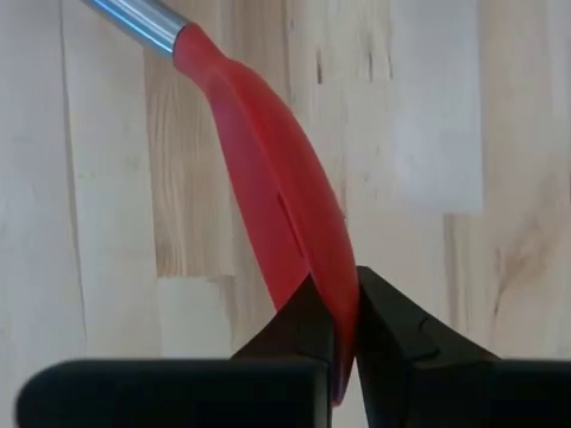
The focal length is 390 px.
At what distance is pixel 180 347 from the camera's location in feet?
0.708

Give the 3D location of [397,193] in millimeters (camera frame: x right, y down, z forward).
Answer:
(59, -11, 199)

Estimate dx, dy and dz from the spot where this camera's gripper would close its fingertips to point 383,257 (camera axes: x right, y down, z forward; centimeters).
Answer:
(3.5, 0.4, 9.2)

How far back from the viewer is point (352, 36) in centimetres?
19.8

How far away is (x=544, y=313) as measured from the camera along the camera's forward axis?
192mm

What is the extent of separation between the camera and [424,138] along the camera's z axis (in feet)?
0.643

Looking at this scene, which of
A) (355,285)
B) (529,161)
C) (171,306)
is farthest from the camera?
(171,306)

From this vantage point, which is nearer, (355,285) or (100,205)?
(355,285)

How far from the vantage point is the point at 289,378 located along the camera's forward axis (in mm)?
34

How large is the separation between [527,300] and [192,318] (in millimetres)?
178

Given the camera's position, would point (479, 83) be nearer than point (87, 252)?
Yes

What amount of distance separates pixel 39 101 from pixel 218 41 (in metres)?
0.105

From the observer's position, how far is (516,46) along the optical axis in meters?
0.189

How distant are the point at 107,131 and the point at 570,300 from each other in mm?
261

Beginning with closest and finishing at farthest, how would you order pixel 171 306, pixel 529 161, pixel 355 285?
pixel 355 285 → pixel 529 161 → pixel 171 306

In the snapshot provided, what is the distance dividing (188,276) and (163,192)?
4.8cm

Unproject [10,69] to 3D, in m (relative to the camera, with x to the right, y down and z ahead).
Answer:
(-0.152, -0.080, 0.221)

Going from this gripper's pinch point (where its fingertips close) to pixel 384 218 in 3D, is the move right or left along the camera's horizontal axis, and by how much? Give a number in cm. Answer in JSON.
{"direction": "right", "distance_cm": 3.6}

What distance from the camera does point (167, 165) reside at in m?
0.213

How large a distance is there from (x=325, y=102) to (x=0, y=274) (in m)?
0.206

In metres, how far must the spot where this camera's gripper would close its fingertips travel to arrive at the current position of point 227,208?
0.114

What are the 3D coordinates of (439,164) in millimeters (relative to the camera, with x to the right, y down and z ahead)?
(80, -25, 196)

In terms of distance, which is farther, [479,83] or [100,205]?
[100,205]

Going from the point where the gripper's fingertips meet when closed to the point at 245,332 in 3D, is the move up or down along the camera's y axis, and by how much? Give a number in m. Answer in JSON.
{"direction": "down", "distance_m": 0.046}

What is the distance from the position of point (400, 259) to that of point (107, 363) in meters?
0.181

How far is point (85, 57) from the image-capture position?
0.708 ft

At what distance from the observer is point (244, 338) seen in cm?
21.1
